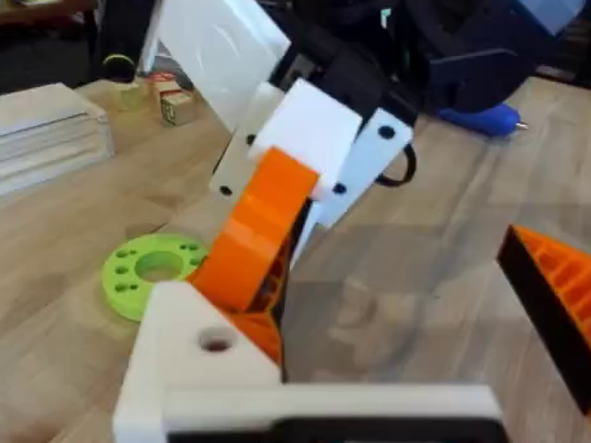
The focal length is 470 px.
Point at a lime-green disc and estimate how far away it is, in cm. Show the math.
Location: (161, 256)
Endpoints: (108, 303), (182, 235)
Size in pixels = √((182 - 108)² + (303 - 235)²) = 100 px
True size ≈ 8.5 cm
Depth = focal length · true size / size in pixels = 470 · 8.5 / 100 = 40.0 cm
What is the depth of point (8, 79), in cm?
278.3
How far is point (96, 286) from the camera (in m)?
0.380
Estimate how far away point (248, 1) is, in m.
0.232
